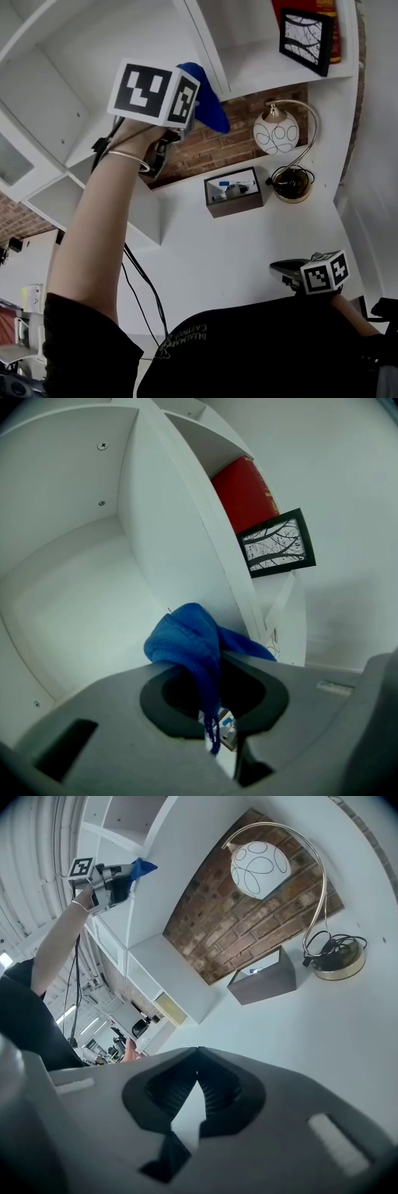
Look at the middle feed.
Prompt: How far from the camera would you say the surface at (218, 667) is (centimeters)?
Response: 9 centimeters

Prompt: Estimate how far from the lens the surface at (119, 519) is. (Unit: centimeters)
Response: 22 centimeters

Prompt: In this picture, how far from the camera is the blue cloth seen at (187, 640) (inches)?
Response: 4 inches

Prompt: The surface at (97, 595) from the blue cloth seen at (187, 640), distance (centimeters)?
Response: 25 centimeters

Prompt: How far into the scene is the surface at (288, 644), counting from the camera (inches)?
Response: 17 inches

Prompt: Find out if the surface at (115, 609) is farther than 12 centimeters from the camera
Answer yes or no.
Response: yes

